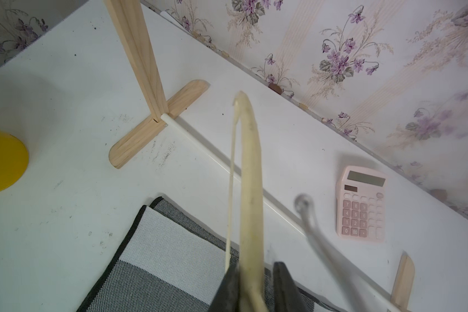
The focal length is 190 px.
How far apart sideways are the gripper tips and the pink calculator, and in what direction?
Right: 23 centimetres.
how far in front of the tool tip is the pink calculator, along the approach
About 28 centimetres.
